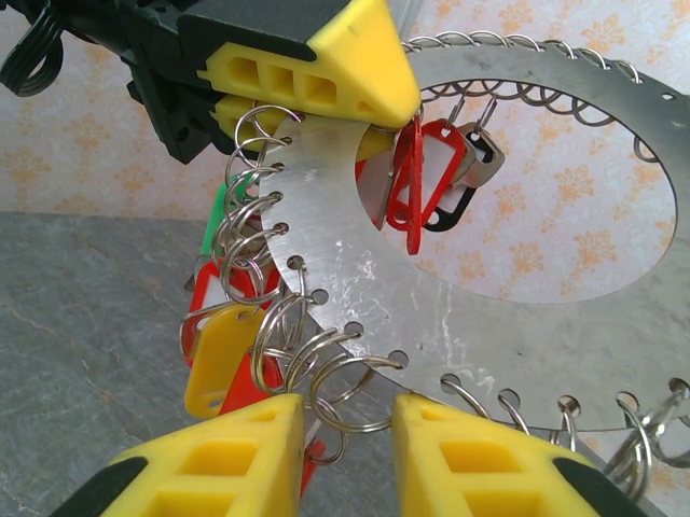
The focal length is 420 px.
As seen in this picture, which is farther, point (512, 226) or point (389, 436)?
point (512, 226)

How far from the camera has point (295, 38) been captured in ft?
0.365

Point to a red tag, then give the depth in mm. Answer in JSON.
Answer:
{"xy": [415, 183], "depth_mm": 141}

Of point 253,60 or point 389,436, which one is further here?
point 389,436

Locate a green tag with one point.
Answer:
(219, 221)

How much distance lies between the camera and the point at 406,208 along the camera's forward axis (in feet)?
0.491

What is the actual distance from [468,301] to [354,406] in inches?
15.53

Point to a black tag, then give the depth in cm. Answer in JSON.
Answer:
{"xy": [457, 212], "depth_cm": 18.3}

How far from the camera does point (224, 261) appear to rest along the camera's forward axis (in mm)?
124

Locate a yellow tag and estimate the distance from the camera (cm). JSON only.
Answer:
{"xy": [221, 361], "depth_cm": 13.2}

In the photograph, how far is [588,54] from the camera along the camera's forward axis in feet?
0.490

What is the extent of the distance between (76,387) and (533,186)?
2.025 ft

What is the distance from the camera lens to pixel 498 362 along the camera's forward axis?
88 millimetres

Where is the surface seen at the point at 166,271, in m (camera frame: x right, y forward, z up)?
(-0.236, 0.543, -0.022)

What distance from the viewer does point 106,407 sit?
0.348 metres

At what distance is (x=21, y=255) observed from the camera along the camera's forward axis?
46.8 cm

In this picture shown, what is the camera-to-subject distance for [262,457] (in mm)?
65

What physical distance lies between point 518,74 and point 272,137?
0.291ft

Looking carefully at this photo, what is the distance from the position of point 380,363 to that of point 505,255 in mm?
620

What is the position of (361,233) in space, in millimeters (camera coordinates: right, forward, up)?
(3, 106, 5)

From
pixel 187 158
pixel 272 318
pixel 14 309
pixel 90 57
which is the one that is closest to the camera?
pixel 272 318
